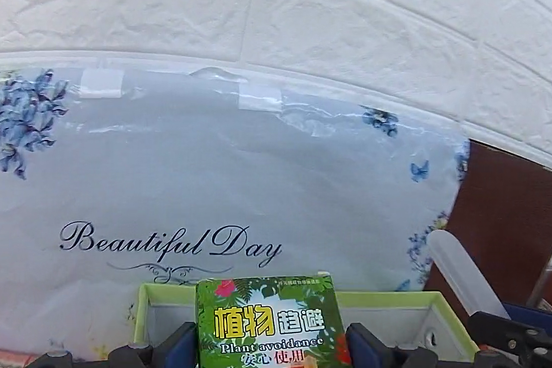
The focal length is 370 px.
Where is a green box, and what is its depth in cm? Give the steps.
Location: (276, 351)
Opposite edges: (197, 359), (347, 345)
Size in the image = sqrt((347 - 197)^2 + (359 - 345)^2) = 151 px
True size ≈ 5.6 cm
Depth = focal length * true size / size in the image = 370 * 5.6 / 151 = 13.7 cm
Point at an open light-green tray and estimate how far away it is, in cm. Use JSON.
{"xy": [393, 299], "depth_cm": 33.2}
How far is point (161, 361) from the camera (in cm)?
10.9
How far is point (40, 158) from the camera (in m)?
0.217
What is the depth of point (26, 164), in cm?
21.6
